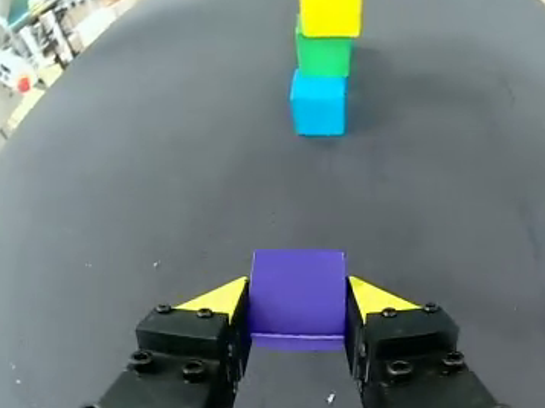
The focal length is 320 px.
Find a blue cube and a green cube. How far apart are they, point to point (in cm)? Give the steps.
Blue cube: pixel (318, 98), depth ≈ 18.1 cm
Green cube: pixel (324, 57), depth ≈ 17.8 cm
Offset in the image plane ≈ 2.4 cm
Depth offset = 18.1 - 17.8 = 0.3 cm
Straight-line distance = √(offset in the image plane² + depth offset²) = √(2.4² + 0.3²) = 2.4 cm
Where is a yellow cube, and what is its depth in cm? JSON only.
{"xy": [332, 0], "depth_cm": 15.0}
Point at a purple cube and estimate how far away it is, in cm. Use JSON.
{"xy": [296, 286], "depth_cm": 9.4}
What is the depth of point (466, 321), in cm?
11.7
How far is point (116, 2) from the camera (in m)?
2.437
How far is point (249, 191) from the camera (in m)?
0.175
